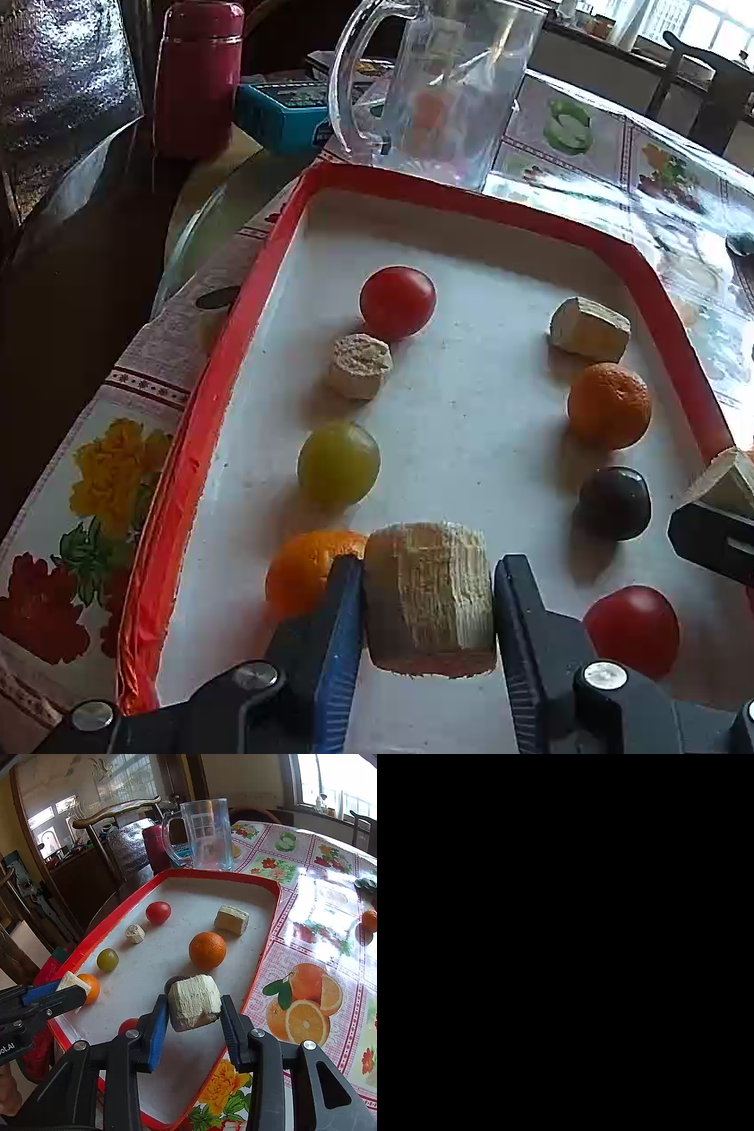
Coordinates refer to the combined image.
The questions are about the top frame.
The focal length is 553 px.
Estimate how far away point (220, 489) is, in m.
0.167
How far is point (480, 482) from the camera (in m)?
0.199
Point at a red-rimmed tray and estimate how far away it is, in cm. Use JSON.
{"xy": [213, 414], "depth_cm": 16.4}
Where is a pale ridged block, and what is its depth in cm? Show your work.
Location: (428, 599)
Opposite edges: (365, 601), (491, 599)
Apparent size = √((491 − 365)² + (601 − 599)²) = 126 px
True size ≈ 2.6 cm
Depth = focal length × true size / apparent size = 553 × 2.6 / 126 = 11.4 cm
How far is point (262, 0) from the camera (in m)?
1.359
